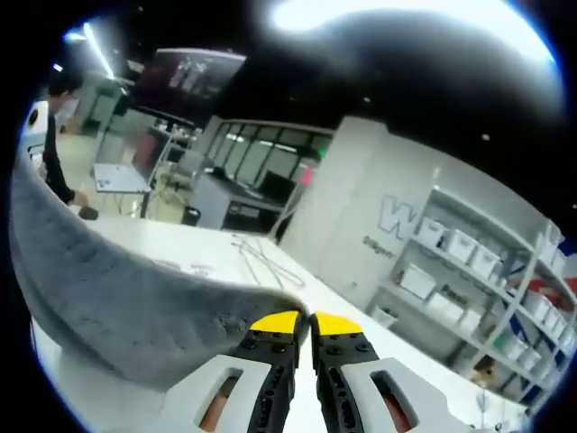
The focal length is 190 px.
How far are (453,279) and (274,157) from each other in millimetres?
4398

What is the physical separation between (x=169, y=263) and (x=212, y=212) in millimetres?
2131

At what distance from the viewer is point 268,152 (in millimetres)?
4636

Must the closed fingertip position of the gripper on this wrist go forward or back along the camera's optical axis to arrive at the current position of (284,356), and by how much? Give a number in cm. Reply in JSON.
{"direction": "back", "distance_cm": 6.4}

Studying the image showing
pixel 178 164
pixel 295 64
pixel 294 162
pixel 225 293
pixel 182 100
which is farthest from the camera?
pixel 294 162

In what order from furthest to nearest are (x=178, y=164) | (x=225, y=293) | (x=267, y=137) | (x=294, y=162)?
(x=267, y=137) → (x=294, y=162) → (x=178, y=164) → (x=225, y=293)

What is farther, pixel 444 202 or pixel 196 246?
pixel 444 202

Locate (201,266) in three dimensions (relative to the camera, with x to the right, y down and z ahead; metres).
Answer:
(-0.347, 0.146, 0.601)

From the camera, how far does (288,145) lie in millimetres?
4305

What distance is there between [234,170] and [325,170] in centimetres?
329.0

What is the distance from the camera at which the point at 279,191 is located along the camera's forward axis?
3.804 meters

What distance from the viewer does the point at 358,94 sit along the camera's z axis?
214.3 cm

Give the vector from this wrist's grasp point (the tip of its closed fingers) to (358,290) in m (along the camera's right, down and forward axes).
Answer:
(0.802, 0.853, 2.367)

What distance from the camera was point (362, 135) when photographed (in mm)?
2551

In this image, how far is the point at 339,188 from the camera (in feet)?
8.753

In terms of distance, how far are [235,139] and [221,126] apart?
691 mm

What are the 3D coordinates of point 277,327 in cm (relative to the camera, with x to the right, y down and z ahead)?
(-1.2, 5.2, 8.8)

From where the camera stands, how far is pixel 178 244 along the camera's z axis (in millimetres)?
639

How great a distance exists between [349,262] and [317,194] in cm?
110.7

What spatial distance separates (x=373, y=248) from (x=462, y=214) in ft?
4.254

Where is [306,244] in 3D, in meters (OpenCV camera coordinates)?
(0.102, 0.296, 2.845)

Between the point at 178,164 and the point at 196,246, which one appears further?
the point at 178,164

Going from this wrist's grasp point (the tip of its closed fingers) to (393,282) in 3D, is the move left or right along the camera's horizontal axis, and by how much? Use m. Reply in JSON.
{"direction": "right", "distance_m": 1.024}

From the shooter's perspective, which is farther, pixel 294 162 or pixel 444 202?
pixel 294 162

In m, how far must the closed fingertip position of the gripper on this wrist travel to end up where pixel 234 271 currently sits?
0.630

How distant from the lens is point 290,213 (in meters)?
2.970

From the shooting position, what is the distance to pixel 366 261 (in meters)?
2.496
